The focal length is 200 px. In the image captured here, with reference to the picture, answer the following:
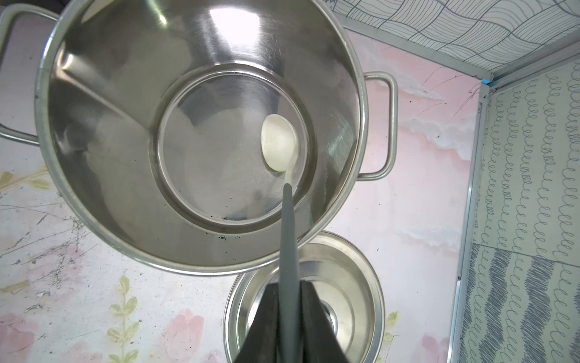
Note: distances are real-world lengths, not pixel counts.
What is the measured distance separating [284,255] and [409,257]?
0.367 metres

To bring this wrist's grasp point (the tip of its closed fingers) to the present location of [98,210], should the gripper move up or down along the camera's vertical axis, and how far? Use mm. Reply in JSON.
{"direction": "up", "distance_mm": 26}

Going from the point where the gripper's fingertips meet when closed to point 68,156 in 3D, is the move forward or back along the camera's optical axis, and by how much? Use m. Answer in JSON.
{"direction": "forward", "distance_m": 0.063}

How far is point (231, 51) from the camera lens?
304 mm

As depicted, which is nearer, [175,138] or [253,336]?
[253,336]

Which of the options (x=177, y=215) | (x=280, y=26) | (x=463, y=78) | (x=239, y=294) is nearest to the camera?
(x=280, y=26)

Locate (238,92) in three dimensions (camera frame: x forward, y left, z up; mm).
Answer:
(339, 82, 132)

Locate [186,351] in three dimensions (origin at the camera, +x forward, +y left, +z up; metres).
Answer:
(0.303, 0.150, -0.242)

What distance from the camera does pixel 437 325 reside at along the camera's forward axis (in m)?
0.369

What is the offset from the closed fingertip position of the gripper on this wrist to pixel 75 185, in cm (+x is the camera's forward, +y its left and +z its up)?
(5.8, 16.0, 4.5)

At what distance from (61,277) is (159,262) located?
0.880 ft

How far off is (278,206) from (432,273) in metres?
0.311

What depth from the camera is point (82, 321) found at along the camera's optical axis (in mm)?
286

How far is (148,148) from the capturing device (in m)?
0.295

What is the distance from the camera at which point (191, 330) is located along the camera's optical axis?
12.07 inches

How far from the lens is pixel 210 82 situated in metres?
0.332

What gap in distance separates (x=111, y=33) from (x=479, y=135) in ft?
2.052

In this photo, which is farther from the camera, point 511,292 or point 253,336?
point 511,292

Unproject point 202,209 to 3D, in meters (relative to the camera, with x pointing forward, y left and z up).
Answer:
(0.318, 0.133, -0.046)

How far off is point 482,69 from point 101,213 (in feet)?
2.259

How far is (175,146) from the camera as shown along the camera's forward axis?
0.318 meters

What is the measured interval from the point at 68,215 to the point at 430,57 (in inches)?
27.23

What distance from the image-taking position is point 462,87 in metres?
0.415

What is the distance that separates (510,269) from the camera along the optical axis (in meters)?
0.372

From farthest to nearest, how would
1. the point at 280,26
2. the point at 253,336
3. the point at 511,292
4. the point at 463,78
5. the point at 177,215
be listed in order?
the point at 463,78, the point at 511,292, the point at 177,215, the point at 280,26, the point at 253,336

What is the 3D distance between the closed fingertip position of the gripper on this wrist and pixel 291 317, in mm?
23

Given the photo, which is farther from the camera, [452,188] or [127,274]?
[452,188]
